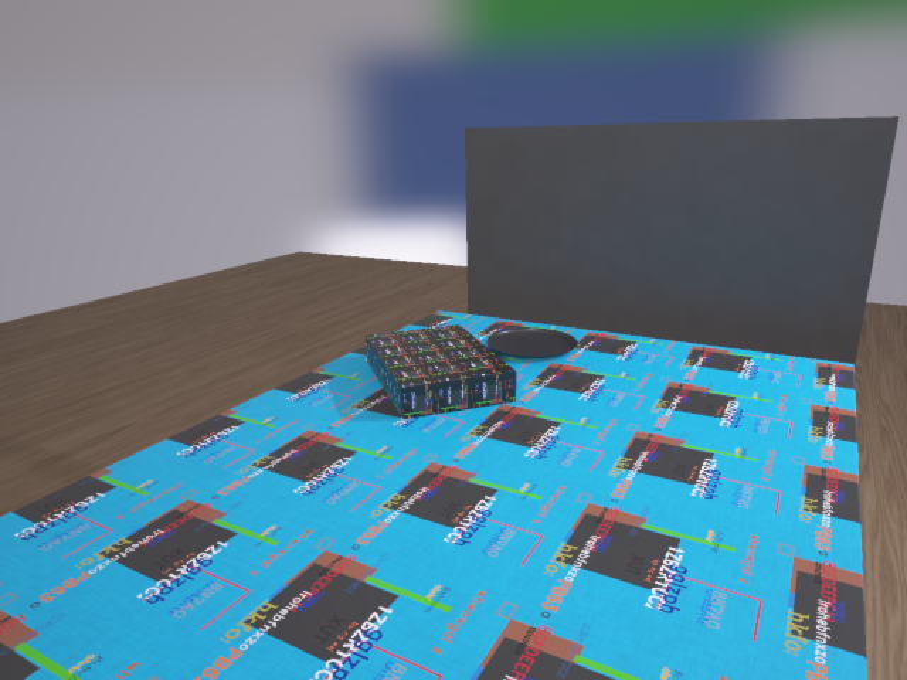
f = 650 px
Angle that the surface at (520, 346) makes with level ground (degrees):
2
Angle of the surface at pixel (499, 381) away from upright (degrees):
1
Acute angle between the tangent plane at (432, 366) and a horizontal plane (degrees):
0
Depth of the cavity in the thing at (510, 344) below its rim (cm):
1.1
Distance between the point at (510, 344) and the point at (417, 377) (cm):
31.6
